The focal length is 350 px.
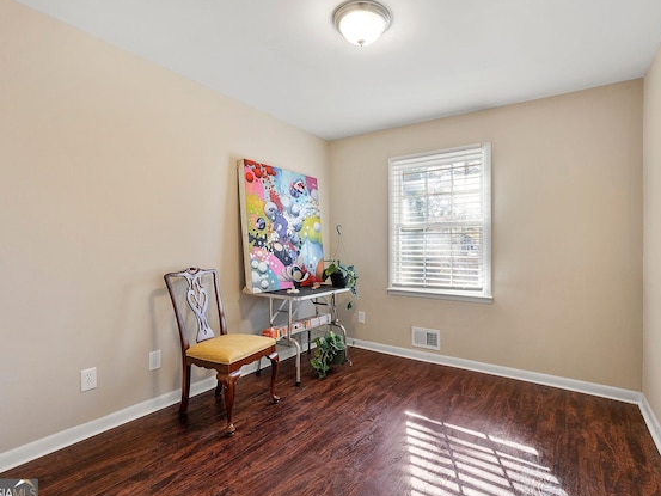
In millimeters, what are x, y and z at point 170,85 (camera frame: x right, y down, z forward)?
(-1158, -1182, 2574)

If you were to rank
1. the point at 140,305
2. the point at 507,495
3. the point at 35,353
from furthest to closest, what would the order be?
the point at 140,305 > the point at 35,353 > the point at 507,495

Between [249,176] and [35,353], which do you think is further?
[249,176]

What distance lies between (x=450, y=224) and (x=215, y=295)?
2.20 m

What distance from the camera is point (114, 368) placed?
2.26 metres

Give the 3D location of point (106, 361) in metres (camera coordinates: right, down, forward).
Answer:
(-1.40, 0.71, 2.23)

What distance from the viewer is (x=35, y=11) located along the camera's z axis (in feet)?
6.37

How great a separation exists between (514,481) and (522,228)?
195cm

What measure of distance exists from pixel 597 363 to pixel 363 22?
2.94m

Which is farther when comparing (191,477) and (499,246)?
(499,246)

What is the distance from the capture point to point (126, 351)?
2.32 m

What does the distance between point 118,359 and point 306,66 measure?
232 centimetres

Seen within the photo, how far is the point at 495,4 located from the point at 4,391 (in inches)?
127

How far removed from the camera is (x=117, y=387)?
228 centimetres

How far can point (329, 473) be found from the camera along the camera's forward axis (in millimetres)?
1783

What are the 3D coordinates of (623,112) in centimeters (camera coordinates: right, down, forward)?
(220, -101, 251)

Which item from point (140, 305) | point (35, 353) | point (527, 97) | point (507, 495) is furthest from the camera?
point (527, 97)

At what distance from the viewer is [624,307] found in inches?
98.9

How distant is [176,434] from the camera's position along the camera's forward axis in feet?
7.13

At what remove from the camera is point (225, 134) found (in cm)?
296

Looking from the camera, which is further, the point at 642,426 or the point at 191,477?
the point at 642,426

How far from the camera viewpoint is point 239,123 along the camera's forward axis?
3074 millimetres

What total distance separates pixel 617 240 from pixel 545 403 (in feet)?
4.38
